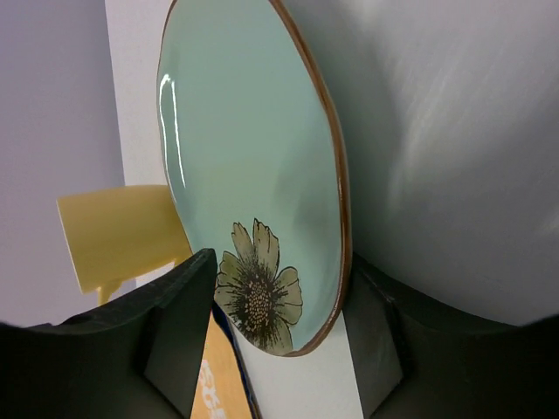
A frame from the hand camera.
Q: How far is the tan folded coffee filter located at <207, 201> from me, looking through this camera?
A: I don't see any tan folded coffee filter in this image.
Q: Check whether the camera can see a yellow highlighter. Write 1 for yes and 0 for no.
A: 0
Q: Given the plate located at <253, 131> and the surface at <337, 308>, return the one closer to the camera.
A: The surface at <337, 308> is closer to the camera.
